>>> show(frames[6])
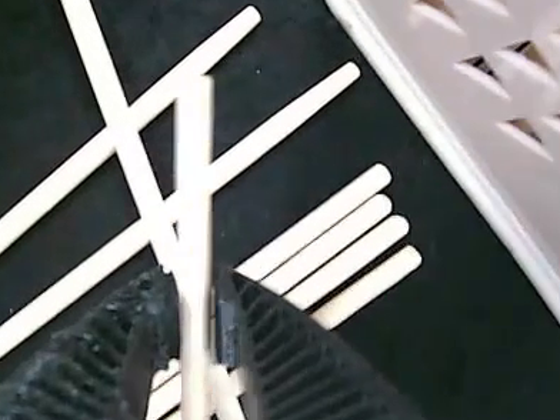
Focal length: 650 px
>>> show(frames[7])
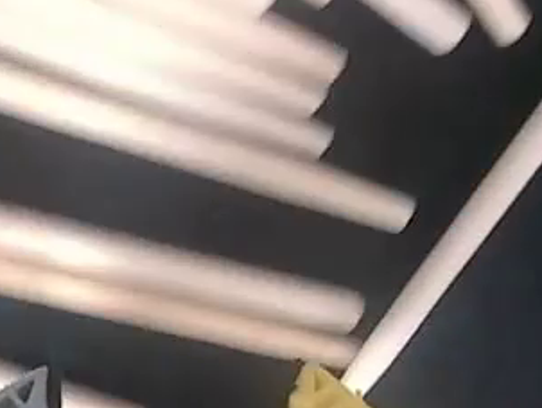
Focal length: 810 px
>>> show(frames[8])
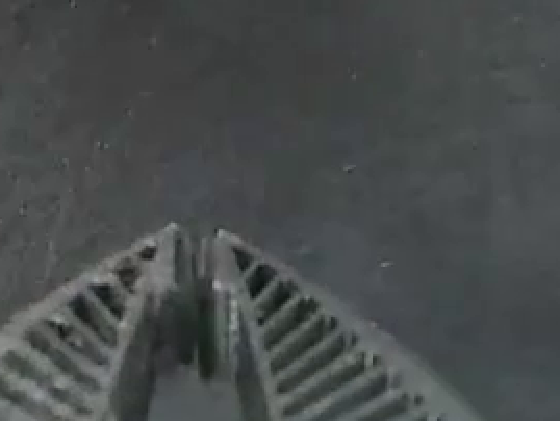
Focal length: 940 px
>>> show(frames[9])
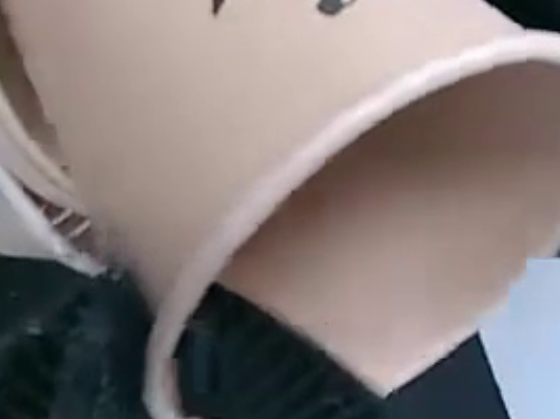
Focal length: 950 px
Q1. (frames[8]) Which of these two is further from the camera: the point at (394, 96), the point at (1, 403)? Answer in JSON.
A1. {"answer": "point at (394, 96)"}

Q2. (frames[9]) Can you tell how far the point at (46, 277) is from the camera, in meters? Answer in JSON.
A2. {"answer_m": 0.346}

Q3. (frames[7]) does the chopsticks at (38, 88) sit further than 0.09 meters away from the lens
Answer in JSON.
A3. {"answer": true}

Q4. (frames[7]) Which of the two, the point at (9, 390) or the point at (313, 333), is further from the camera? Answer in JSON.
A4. {"answer": "point at (313, 333)"}

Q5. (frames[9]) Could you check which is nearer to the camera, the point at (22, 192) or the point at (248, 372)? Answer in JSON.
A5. {"answer": "point at (248, 372)"}

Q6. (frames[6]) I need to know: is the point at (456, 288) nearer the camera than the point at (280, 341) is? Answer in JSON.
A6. {"answer": false}

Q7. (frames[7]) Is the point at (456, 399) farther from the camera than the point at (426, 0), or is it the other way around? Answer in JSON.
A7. {"answer": "point at (456, 399)"}

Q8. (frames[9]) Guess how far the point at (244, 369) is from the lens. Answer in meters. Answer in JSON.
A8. {"answer_m": 0.115}

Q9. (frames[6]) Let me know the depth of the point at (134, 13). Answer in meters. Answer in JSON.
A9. {"answer_m": 0.150}

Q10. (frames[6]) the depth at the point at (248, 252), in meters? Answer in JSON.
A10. {"answer_m": 0.161}

